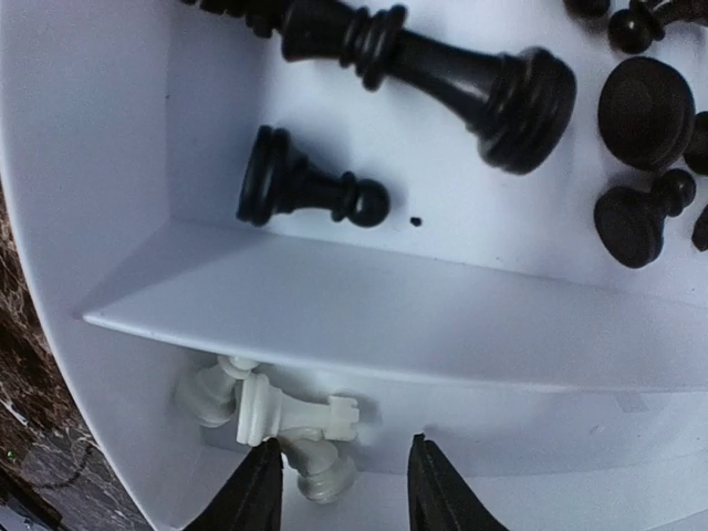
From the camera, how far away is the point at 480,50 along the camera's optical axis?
0.050 metres

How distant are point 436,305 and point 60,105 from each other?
0.058 m

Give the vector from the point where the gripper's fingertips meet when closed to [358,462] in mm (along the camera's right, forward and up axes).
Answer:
(4, 11, -8)

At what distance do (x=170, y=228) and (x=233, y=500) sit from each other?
5.5 cm

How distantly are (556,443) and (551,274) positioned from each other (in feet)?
0.226

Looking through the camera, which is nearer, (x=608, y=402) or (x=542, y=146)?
(x=542, y=146)

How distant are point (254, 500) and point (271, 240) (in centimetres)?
5.2

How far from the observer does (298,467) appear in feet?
0.274

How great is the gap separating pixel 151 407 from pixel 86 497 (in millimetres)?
194

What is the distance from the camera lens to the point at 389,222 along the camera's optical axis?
6.6 centimetres

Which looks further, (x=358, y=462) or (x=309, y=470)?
(x=358, y=462)

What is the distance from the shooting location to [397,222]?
0.217ft

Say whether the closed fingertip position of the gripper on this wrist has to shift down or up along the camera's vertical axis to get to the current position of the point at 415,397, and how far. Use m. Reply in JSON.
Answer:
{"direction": "up", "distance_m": 0.019}

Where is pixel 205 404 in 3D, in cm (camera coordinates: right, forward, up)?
(-3.0, 7.6, -3.0)

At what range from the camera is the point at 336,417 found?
85 millimetres

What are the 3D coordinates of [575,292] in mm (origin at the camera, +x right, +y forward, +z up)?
(47, 67, -5)

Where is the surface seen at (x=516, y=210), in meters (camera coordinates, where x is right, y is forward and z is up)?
(0.031, 0.063, 0.010)

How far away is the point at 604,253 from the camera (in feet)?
0.216

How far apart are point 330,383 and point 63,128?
0.075 meters

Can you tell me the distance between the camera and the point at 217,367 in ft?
0.254

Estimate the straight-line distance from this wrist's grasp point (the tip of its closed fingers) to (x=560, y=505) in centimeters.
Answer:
8.5

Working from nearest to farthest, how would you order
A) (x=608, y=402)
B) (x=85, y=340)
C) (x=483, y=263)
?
(x=85, y=340)
(x=483, y=263)
(x=608, y=402)

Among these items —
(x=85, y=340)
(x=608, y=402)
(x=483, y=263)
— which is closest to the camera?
(x=85, y=340)

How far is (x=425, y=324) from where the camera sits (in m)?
0.053

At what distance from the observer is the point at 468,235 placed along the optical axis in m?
0.066

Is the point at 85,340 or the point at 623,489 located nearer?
the point at 85,340

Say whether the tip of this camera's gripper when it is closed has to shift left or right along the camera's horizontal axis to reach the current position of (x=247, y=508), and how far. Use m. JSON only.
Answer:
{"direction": "left", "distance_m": 0.019}
